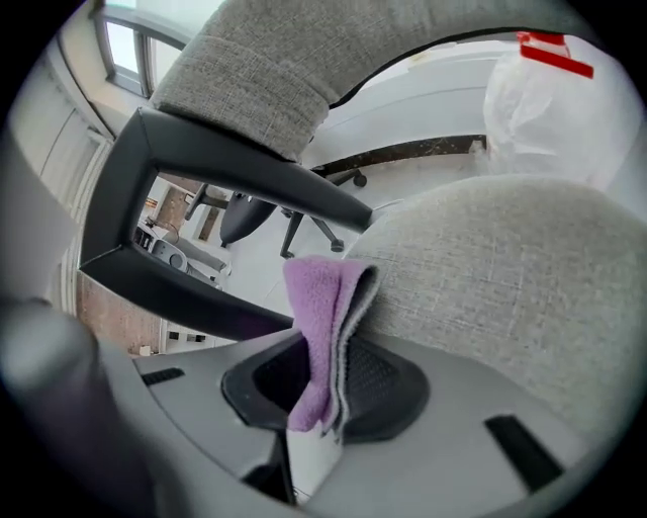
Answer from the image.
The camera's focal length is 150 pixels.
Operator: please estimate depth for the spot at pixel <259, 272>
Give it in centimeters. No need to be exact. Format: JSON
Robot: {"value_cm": 130}
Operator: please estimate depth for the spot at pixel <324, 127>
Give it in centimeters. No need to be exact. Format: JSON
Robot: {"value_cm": 64}
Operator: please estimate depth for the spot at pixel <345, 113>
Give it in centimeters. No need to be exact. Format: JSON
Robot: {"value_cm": 53}
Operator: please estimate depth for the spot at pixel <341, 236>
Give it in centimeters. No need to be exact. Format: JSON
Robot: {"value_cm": 76}
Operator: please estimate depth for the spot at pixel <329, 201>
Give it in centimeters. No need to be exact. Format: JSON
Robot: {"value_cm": 14}
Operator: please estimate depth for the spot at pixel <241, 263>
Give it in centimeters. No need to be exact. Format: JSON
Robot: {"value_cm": 166}
